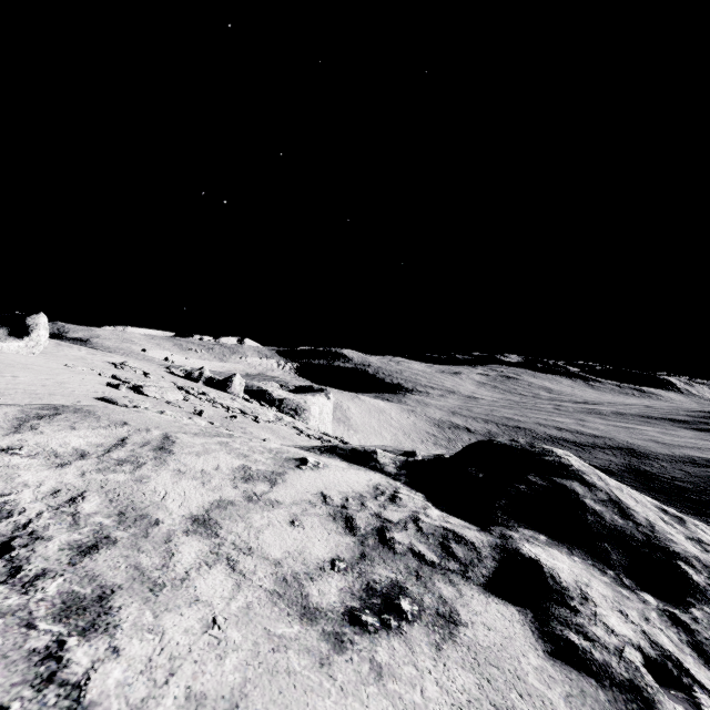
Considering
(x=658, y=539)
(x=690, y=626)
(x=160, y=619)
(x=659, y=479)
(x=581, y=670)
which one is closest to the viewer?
(x=160, y=619)

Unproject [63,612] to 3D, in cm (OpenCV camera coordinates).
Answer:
(-277, 245, 338)

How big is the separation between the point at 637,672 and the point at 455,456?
7.17 metres

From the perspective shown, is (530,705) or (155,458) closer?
(530,705)

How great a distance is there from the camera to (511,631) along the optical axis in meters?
4.71

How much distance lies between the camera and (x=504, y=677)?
13.1 feet

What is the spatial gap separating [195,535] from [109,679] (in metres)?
2.21

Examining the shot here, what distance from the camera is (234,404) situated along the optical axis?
27797 mm

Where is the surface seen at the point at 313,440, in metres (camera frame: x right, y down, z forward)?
(-3.03, 6.26, 25.84)

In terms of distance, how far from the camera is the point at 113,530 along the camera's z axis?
4750mm

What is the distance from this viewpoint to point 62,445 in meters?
6.81

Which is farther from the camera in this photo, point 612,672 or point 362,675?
point 612,672

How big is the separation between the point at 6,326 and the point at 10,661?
22.7 m

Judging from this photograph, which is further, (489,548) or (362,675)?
(489,548)

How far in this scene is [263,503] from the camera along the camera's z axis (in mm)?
6391

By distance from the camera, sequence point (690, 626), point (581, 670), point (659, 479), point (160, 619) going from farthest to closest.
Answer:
point (659, 479) > point (690, 626) > point (581, 670) > point (160, 619)

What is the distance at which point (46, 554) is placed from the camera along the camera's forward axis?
158 inches

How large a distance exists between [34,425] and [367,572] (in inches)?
291

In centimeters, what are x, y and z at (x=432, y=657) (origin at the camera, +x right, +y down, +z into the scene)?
(88, 344, 404)

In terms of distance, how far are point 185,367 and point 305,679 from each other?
260 feet

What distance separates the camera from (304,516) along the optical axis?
20.5ft

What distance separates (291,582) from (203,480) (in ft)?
9.64

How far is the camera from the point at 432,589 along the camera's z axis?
5.18 metres
